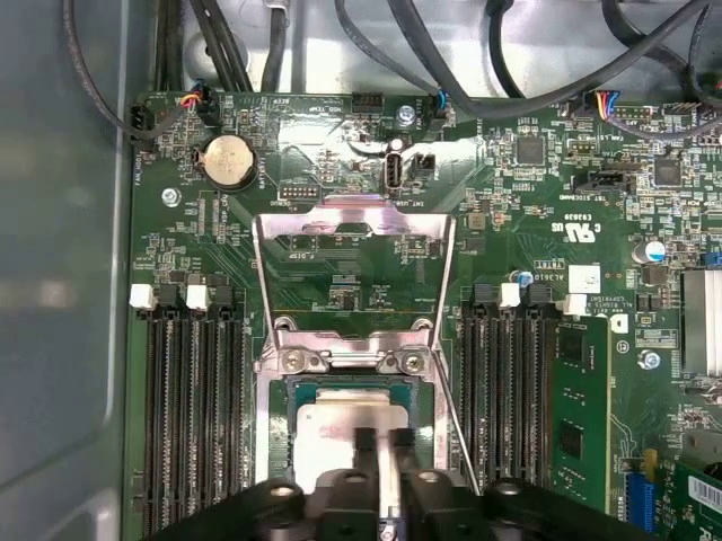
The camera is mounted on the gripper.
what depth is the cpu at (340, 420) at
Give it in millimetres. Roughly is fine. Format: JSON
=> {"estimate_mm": 165}
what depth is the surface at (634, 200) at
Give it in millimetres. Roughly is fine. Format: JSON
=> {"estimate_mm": 184}
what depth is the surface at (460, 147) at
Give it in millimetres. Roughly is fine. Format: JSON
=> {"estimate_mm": 183}
